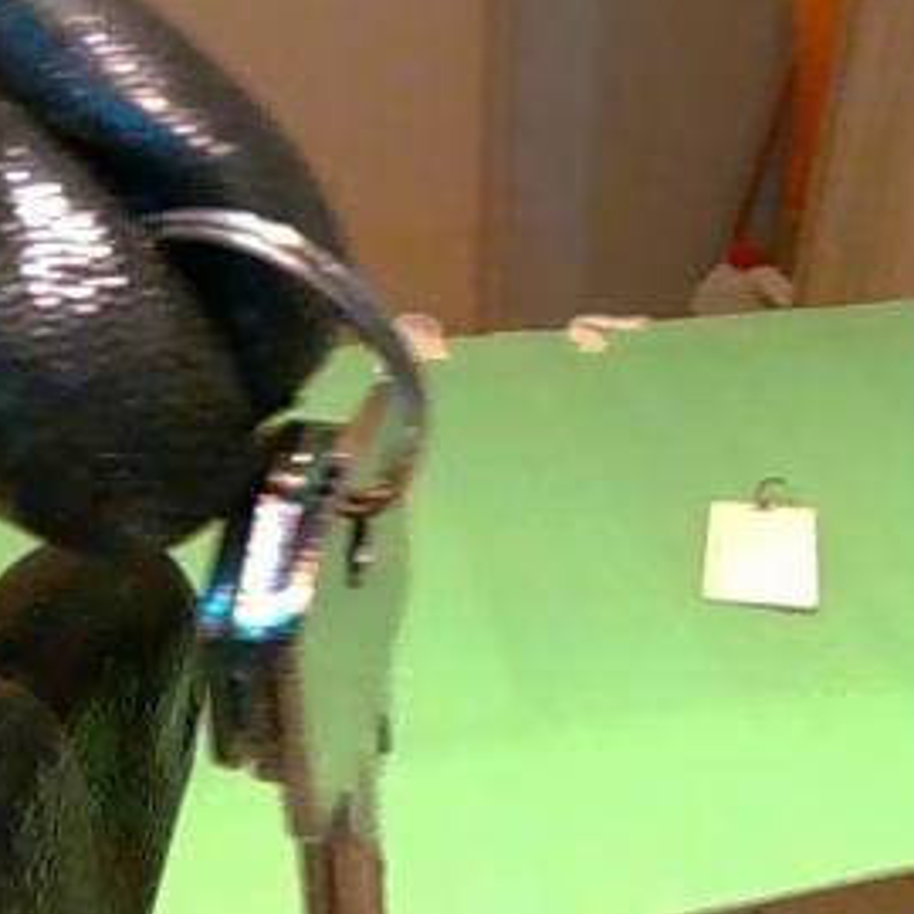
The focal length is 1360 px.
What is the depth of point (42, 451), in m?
0.068
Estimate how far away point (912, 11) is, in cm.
102.4
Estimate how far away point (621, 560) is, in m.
0.640
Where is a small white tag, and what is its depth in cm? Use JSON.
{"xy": [759, 553], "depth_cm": 64.3}
